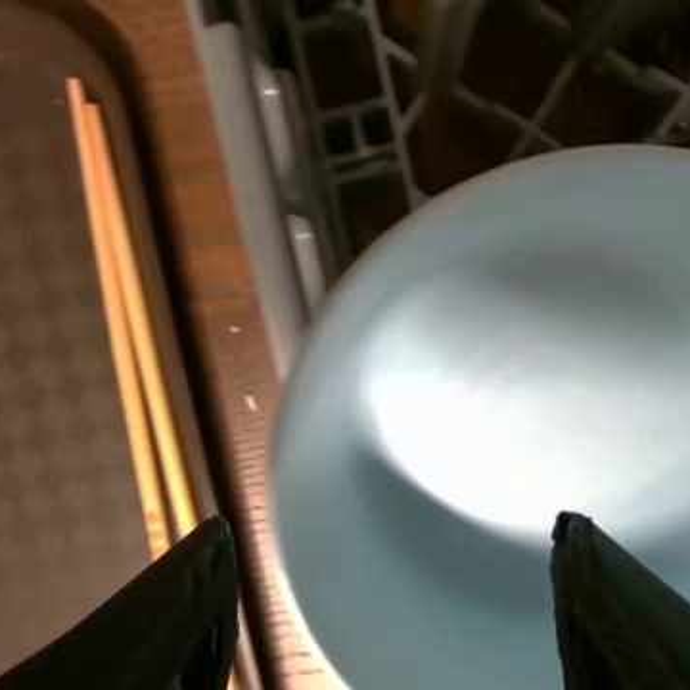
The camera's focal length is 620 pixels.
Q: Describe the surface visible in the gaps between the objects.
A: It is a brown, wood-like surface.
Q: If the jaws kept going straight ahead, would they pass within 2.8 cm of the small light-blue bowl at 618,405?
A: no
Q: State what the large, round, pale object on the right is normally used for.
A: Holding or serving food.
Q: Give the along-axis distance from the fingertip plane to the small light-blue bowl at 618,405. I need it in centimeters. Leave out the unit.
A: 5
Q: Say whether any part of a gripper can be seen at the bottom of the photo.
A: Yes, two black fingers.
